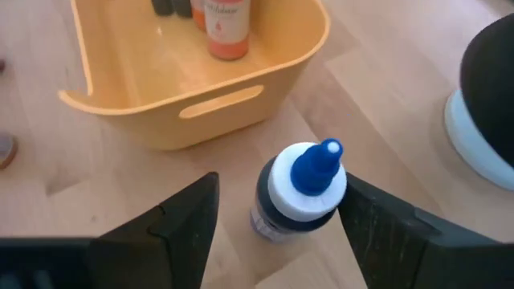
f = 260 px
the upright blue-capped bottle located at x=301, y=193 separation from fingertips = 2.3 cm.
